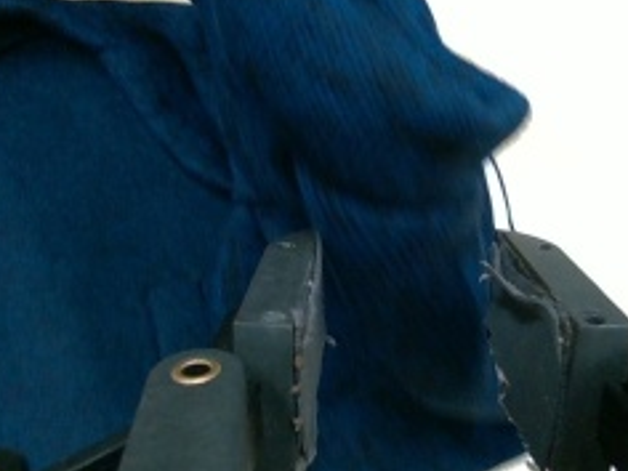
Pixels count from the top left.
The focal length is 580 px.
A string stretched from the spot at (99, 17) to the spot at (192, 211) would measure four inches.
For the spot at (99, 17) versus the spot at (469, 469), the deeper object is the spot at (99, 17).
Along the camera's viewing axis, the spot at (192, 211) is nine inches out.
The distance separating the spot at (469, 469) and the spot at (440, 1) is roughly eight inches.
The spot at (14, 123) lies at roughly ten inches from the camera.
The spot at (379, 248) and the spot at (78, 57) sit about eight inches from each other.
